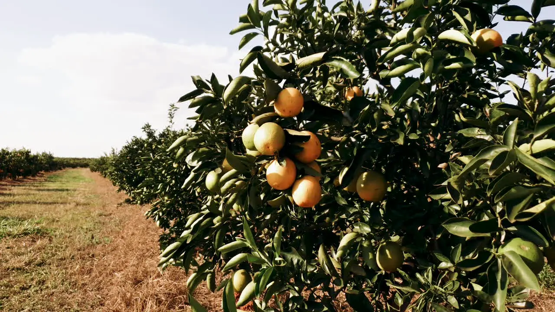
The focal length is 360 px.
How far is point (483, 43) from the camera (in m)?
0.82
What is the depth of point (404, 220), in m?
0.89
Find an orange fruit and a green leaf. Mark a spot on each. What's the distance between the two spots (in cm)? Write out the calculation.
Orange fruit: pixel (308, 147), depth ~ 75.4 cm
Green leaf: pixel (482, 158), depth ~ 64.2 cm
Offset across the image ~ 30.1 cm
Depth offset = 75.4 - 64.2 = 11.2 cm
Distance = sqrt(offset across the image**2 + depth offset**2) = sqrt(30.1**2 + 11.2**2) = 32.1 cm
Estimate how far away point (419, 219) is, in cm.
89.7
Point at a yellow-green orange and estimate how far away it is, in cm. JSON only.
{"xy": [525, 253], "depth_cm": 62.3}
